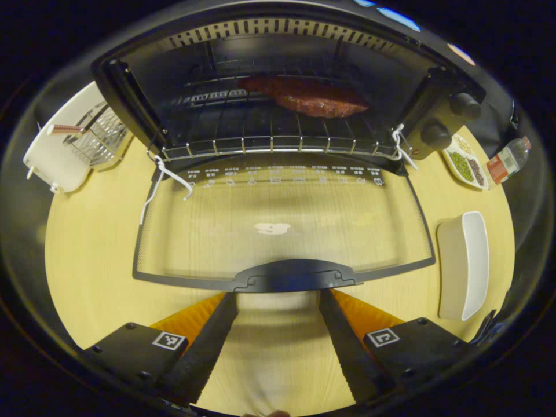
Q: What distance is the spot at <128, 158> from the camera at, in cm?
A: 22.1
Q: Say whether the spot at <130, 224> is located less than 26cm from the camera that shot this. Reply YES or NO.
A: YES
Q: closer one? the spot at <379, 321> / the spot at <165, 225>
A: spot at <379, 321>
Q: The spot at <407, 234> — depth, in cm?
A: 17.9
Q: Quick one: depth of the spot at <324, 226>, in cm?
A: 18.2
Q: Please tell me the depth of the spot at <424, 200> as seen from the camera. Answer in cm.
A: 19.7
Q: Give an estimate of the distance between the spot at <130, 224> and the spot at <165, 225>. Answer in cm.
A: 6.1
